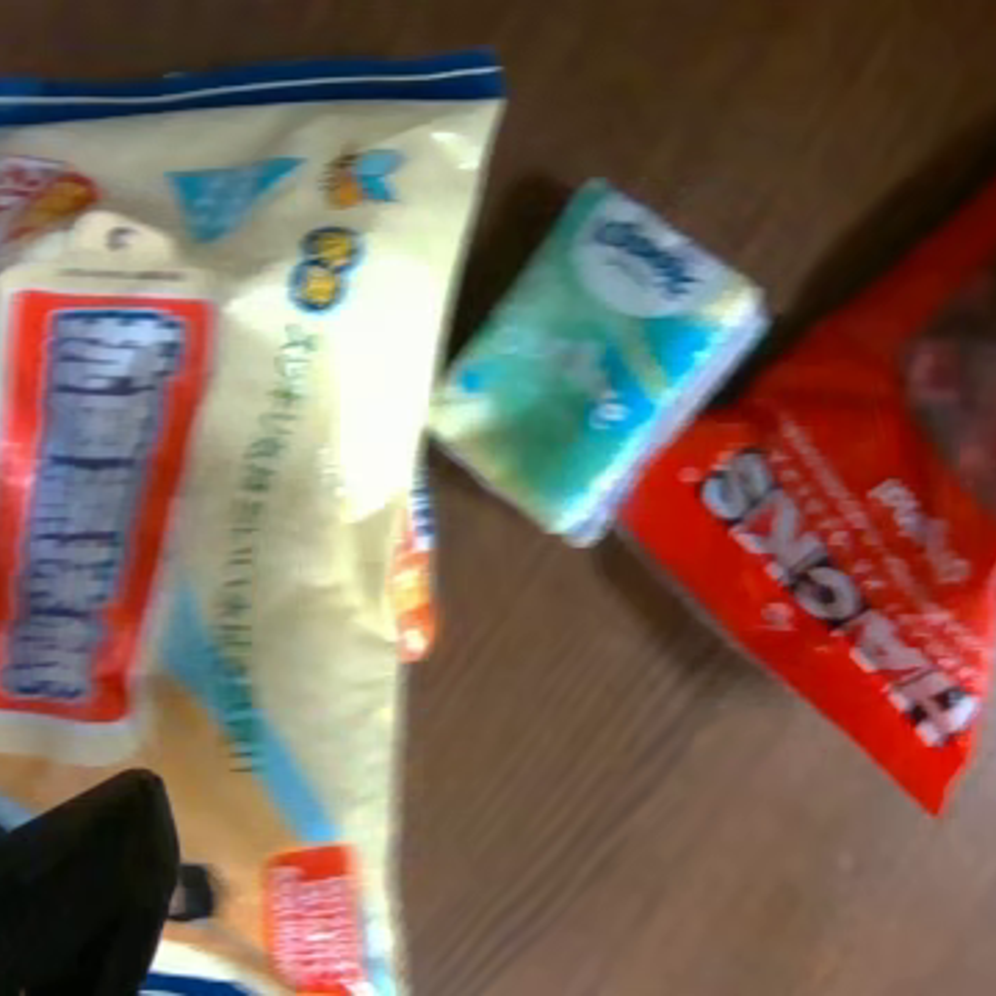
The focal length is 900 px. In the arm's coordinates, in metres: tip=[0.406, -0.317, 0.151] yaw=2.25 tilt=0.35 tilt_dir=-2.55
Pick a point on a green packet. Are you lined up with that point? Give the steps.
Green packet: at (626, 322)
Going straight down, the gripper lands at: (582, 576)
Error right in the image ~ 0.010 m
Error up in the image ~ 0.066 m
Image right, in the arm's axes = (cos(yaw), sin(yaw)) = (cos(2.25), sin(2.25)) = (-0.628, 0.778)
Image up, in the arm's axes = (-sin(yaw), cos(yaw)) = (-0.778, -0.628)
Move = error right * image right + error up * image up = 0.010 * (-0.628, 0.778) + 0.066 * (-0.778, -0.628) = (-0.058, -0.034) m
New position = tip + move = (0.406, -0.317) + (-0.058, -0.034) = (0.348, -0.351) m
Distance to move = sqrt((-0.058)**2 + (-0.034)**2) = 0.067 m
Lined up (within 0.02 m)? 0.067 >= 0.02, so no
